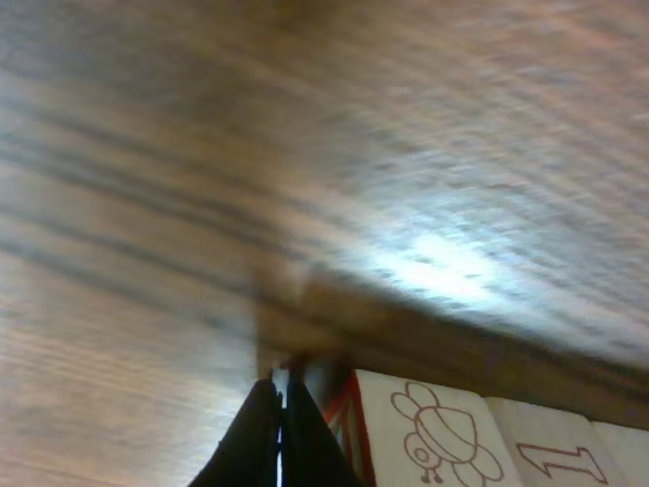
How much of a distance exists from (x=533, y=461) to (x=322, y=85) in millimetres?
85

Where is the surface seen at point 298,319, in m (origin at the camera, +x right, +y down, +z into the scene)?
(-0.005, 0.015, 0.085)

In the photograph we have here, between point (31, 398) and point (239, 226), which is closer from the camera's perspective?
point (239, 226)

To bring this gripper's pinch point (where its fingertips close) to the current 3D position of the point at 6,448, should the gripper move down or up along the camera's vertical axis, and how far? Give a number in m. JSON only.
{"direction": "down", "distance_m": 0.018}

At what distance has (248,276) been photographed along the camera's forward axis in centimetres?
7.9

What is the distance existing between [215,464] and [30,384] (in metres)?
0.059

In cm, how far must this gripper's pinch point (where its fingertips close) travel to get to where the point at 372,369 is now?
2.2

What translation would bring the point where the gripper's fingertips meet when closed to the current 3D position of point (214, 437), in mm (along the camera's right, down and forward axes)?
(-17, 13, 12)

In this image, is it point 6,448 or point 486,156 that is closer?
point 486,156

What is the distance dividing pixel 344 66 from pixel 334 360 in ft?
0.192

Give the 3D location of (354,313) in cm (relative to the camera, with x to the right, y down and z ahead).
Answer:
(0.6, 1.3, 8.6)

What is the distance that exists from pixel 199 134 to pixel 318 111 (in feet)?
0.058

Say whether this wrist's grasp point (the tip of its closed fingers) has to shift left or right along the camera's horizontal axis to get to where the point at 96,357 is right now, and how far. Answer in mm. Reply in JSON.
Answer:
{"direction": "left", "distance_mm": 38}

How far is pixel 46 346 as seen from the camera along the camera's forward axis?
8.5 cm

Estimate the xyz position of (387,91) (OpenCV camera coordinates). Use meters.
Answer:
(0.009, -0.021, 0.062)

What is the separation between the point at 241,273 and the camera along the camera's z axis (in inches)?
3.08

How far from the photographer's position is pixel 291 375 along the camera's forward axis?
94mm

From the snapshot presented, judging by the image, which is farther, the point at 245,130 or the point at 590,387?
the point at 590,387

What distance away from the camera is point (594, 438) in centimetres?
10.5

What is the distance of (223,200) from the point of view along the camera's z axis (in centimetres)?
7.0

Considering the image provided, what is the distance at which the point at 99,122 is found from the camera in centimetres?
6.1

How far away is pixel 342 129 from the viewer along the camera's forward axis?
0.065m

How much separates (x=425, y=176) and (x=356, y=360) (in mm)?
43

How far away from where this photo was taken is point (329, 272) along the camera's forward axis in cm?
7.9

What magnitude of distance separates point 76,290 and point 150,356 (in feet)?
0.069
